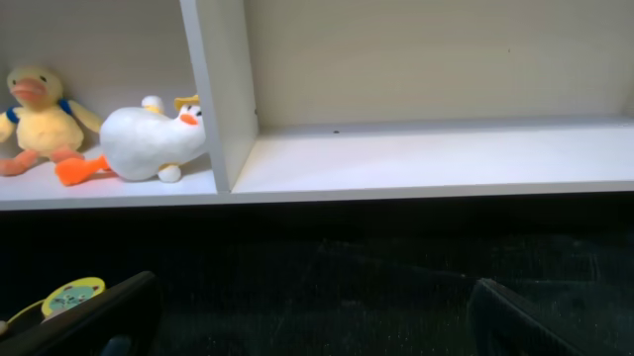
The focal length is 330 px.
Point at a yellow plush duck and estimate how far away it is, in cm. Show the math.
Pixel: (50, 132)
Opposite edges: (51, 72), (51, 159)
Span in pixels = 159 - 72 = 87 px
Actual span ≈ 10.6 cm
Distance from the camera = focal length × actual span / span in pixels = 330 × 10.6 / 87 = 40.2 cm
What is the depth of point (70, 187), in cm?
33.8
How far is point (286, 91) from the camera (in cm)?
44.8
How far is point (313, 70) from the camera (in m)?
0.44
